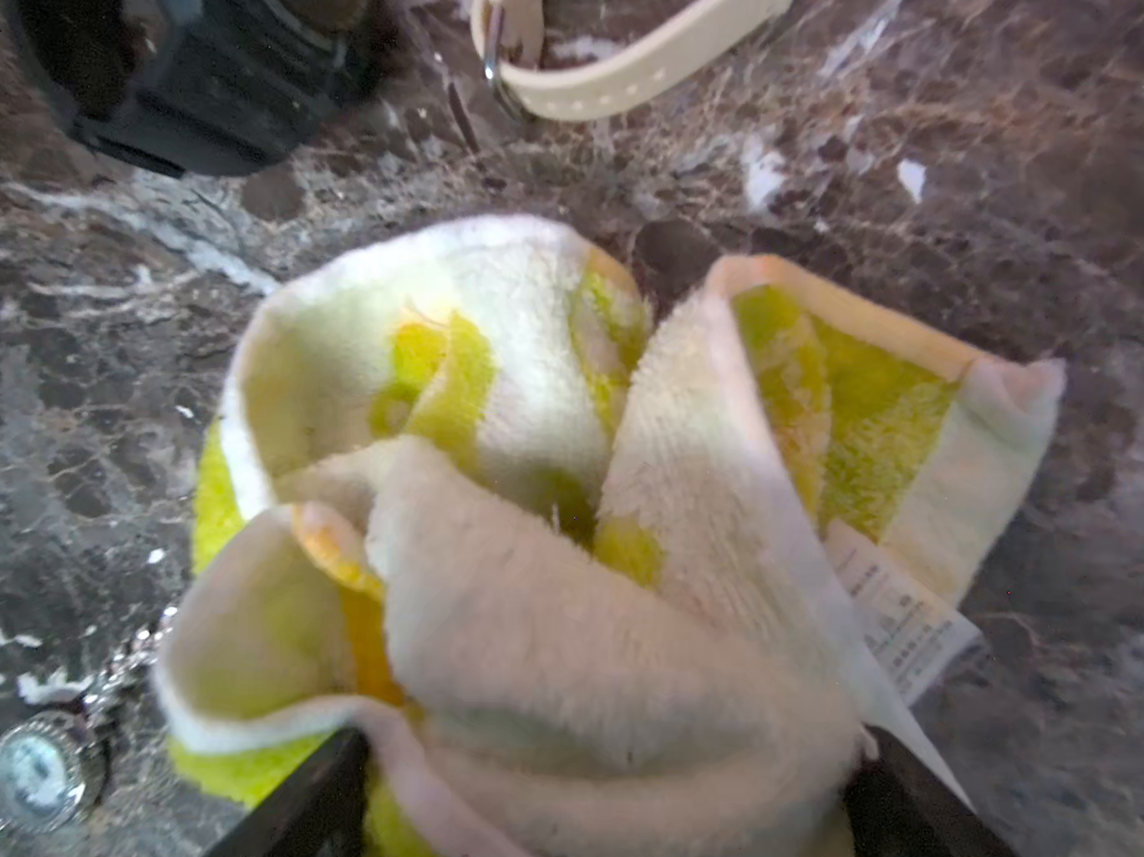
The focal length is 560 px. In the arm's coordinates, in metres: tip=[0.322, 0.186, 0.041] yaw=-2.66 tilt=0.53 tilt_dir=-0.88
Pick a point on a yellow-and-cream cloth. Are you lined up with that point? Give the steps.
Yellow-and-cream cloth: pixel (475, 362)
Spot straight below the gripper: (623, 689)
Offset right in the image: about -0.023 m
Offset up in the image: about 0.063 m
Image right, in the arm's axes = (cos(yaw), sin(yaw)) = (cos(-2.66), sin(-2.66)) = (-0.886, -0.463)
Image up, in the arm's axes = (-sin(yaw), cos(yaw)) = (0.463, -0.886)
Move = offset right * image right + offset up * image up = -0.023 * (-0.886, -0.463) + 0.063 * (0.463, -0.886) = (0.050, -0.045) m
New position = tip + move = (0.322, 0.186) + (0.050, -0.045) = (0.372, 0.141) m
Distance to move = sqrt(0.050^2 + (-0.045)^2) = 0.067 m
Lined up (within 0.02 m)? 0.067 >= 0.02, so no
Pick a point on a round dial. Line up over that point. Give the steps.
Round dial: pixel (46, 766)
Spot straight below the gripper: (623, 689)
Offset right in the image: about -0.145 m
Offset up in the image: about -0.025 m
Image right, in the arm's axes = (cos(yaw), sin(yaw)) = (cos(-2.66), sin(-2.66)) = (-0.886, -0.463)
Image up, in the arm's axes = (-sin(yaw), cos(yaw)) = (0.463, -0.886)
Move = offset right * image right + offset up * image up = -0.145 * (-0.886, -0.463) + (-0.025) * (0.463, -0.886) = (0.117, 0.089) m
New position = tip + move = (0.322, 0.186) + (0.117, 0.089) = (0.439, 0.275) m
Distance to move = sqrt(0.117^2 + 0.089^2) = 0.147 m
Lined up to begin with (within 0.02 m)? 0.147 >= 0.02, so no
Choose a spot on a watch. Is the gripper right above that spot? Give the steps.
Watch: pixel (190, 32)
Spot straight below the gripper: (623, 689)
Offset right in the image: about -0.071 m
Offset up in the image: about 0.115 m
Image right, in the arm's axes = (cos(yaw), sin(yaw)) = (cos(-2.66), sin(-2.66)) = (-0.886, -0.463)
Image up, in the arm's axes = (-sin(yaw), cos(yaw)) = (0.463, -0.886)
Move = offset right * image right + offset up * image up = -0.071 * (-0.886, -0.463) + 0.115 * (0.463, -0.886) = (0.116, -0.069) m
New position = tip + move = (0.322, 0.186) + (0.116, -0.069) = (0.438, 0.117) m
Distance to move = sqrt(0.116^2 + (-0.069)^2) = 0.135 m
Lined up (within 0.02 m)? 0.135 >= 0.02, so no
